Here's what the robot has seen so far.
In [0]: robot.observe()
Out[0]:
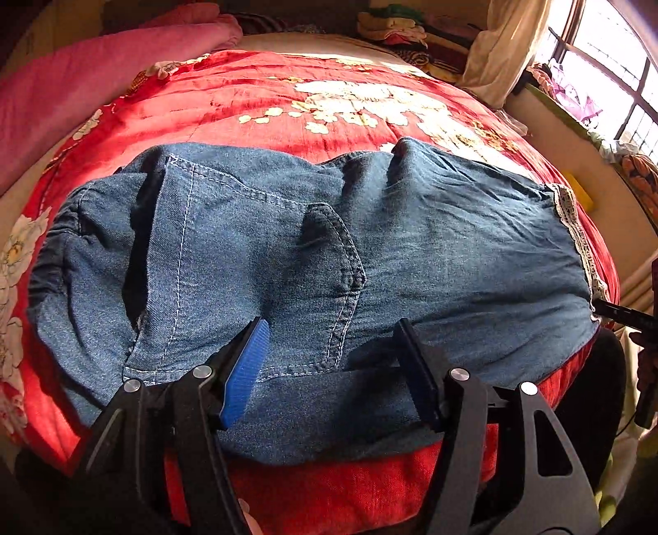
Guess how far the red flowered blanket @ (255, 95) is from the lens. The depth is 9.9 inches.
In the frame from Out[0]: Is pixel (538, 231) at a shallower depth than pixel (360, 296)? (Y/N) N.
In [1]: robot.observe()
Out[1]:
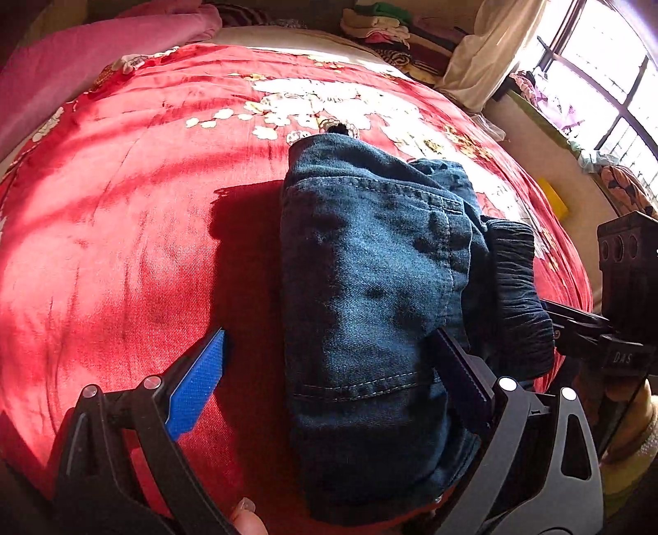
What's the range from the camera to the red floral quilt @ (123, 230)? The red floral quilt @ (123, 230) sits about 4.6 inches away.
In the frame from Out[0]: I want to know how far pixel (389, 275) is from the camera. Close to 5.0 inches.
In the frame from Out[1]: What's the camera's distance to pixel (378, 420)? Depth: 3.2 inches.
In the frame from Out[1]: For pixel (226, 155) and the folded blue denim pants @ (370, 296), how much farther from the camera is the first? I'd say 3.2 inches.
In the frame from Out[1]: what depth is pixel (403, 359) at 3.6 inches or so.
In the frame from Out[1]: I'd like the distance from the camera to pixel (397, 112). Its depth is about 13.5 inches.
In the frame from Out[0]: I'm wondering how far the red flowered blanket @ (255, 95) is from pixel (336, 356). Approximately 11.8 inches.
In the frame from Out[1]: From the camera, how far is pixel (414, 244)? 4.4 inches.
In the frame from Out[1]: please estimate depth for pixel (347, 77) About 16.0 inches from the camera.
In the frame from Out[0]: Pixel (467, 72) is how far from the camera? 46.0 inches.
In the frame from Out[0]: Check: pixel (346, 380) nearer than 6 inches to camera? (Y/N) Y.
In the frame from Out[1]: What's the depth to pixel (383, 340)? Estimated at 3.6 inches.
